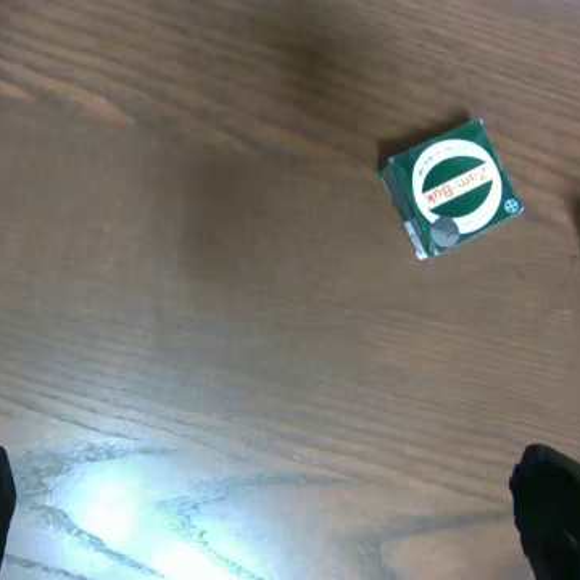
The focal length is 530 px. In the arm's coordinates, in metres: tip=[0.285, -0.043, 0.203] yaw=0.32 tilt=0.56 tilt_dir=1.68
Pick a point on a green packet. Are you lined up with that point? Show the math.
Green packet: pixel (445, 179)
Going straight down, the gripper lands at: (208, 381)
Offset right in the image ≈ 0.135 m
Offset up in the image ≈ 0.120 m
Image right, in the arm's axes = (cos(yaw), sin(yaw)) = (cos(0.32), sin(0.32)) = (0.949, 0.315)
Image up, in the arm's axes = (-sin(yaw), cos(yaw)) = (-0.315, 0.949)
Move = offset right × image right + offset up × image up = 0.135 × (0.949, 0.315) + 0.120 × (-0.315, 0.949) = (0.090, 0.156) m
Goal = tip + move = (0.285, -0.043) + (0.090, 0.156) = (0.375, 0.113) m
Length of the move = √(0.090² + 0.156²) = 0.180 m
Lined up (within 0.02 m)? 0.180 ≥ 0.02, so no
